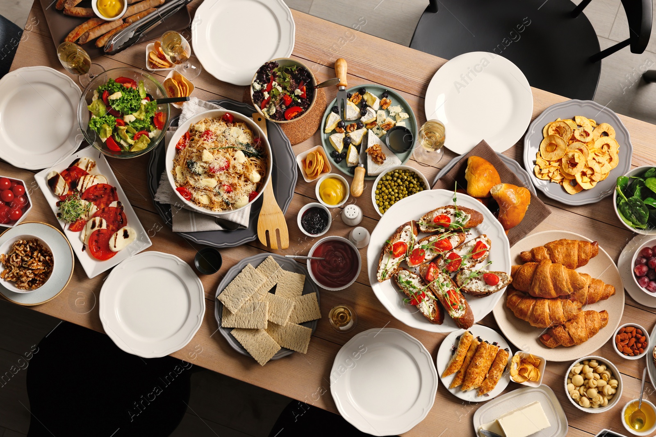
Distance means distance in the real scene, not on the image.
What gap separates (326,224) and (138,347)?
4.34 ft

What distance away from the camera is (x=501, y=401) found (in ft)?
7.27

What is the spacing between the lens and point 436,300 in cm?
179

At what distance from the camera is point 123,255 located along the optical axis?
7.27ft

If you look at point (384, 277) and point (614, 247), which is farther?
point (614, 247)

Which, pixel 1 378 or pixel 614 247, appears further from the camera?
pixel 1 378

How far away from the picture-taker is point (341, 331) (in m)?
2.24

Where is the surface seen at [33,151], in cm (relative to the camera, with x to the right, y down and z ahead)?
(-177, -40, 226)

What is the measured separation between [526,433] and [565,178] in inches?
59.1

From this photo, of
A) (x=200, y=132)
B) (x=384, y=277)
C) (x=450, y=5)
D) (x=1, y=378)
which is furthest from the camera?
(x=1, y=378)

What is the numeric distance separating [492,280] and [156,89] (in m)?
2.11

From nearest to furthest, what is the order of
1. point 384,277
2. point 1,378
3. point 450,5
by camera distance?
1. point 384,277
2. point 450,5
3. point 1,378

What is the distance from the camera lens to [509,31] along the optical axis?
8.84 ft

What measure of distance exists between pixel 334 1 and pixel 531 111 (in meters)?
2.54

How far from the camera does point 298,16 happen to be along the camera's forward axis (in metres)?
2.33

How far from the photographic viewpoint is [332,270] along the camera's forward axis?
2.22 meters

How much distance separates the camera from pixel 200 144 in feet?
6.77

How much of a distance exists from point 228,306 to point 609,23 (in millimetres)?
4577

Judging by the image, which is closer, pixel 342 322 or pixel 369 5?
pixel 342 322

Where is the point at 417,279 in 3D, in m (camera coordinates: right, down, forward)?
(0.43, 0.29, 1.79)

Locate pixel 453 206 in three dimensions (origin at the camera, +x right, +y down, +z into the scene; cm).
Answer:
(61, -6, 183)

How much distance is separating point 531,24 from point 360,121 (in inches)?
59.8

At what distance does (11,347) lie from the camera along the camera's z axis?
3436 mm
